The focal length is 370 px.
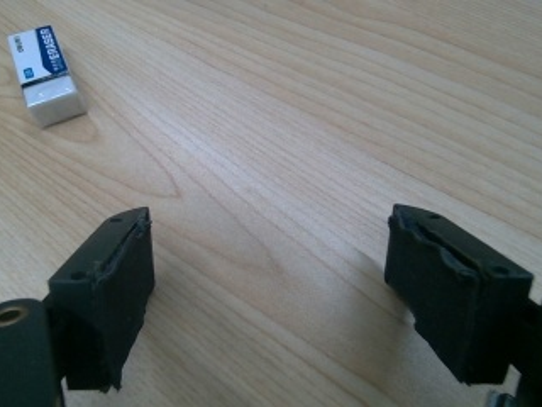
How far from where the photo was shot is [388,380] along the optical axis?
0.095 metres

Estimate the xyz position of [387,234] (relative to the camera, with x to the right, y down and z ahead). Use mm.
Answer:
(35, 10, 116)

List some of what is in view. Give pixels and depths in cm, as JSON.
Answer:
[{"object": "eraser", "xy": [48, 75], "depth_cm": 12.5}]

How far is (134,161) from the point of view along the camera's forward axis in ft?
0.404

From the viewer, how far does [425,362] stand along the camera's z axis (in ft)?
0.323

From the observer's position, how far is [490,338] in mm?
65

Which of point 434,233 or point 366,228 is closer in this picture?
point 434,233

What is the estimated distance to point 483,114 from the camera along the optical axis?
14.5 cm

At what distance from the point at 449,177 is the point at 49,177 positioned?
0.442ft

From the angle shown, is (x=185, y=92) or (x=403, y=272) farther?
(x=185, y=92)

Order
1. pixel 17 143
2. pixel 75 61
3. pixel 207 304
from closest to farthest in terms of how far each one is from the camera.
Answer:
1. pixel 207 304
2. pixel 17 143
3. pixel 75 61

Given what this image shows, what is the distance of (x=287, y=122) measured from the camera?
0.448ft

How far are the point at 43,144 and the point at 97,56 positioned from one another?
0.049 metres

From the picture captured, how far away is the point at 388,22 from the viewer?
0.171 m

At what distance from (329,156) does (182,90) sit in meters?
0.063

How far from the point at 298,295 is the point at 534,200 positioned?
8.5cm

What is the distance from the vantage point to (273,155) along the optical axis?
0.129m

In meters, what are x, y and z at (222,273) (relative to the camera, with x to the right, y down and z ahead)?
(-0.014, 0.020, 0.106)
